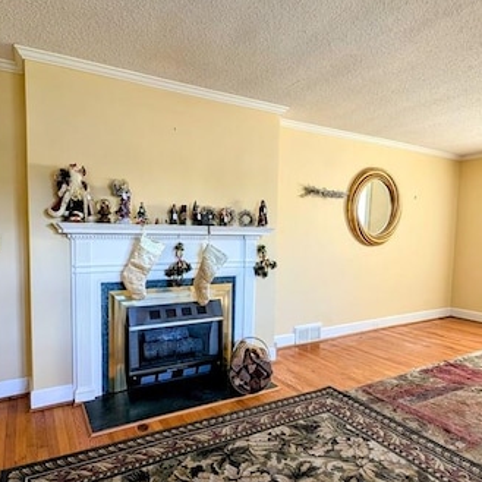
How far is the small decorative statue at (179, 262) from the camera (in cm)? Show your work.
Edges: (184, 244), (168, 284)
True size ≈ 34.7 cm
Apparent size = √((184 − 168)² + (284 − 244)²) = 43 px
Focal length ≈ 350 px
Distance = focal length × true size ÷ apparent size = 350 × 34.7 ÷ 43 = 282.4 cm
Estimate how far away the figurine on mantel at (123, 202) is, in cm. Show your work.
Edges: (117, 179), (126, 220)
True size ≈ 31.6 cm
Apparent size = √((126 − 117)² + (220 − 179)²) = 42 px
Distance = focal length × true size ÷ apparent size = 350 × 31.6 ÷ 42 = 263.3 cm
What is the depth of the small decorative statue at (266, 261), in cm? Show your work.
Edges: (264, 244), (264, 278)
True size ≈ 32.1 cm
Apparent size = 278 − 244 = 34 px
Distance = focal length × true size ÷ apparent size = 350 × 32.1 ÷ 34 = 330.4 cm
